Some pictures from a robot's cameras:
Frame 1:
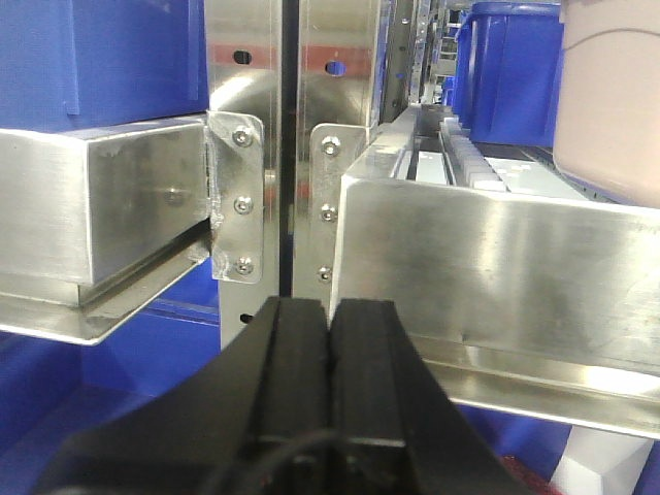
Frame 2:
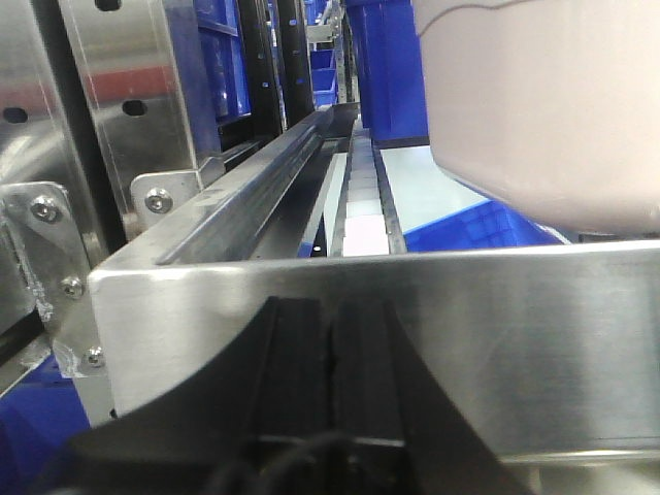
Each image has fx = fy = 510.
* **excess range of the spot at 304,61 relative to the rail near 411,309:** 76.9 centimetres
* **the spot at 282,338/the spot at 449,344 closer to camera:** the spot at 282,338
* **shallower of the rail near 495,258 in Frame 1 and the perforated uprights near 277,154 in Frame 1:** the rail
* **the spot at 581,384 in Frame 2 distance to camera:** 15.3 centimetres
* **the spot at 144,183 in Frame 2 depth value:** 27.0 centimetres
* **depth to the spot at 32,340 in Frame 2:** 30.1 centimetres
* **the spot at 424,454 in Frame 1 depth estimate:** 6.4 centimetres
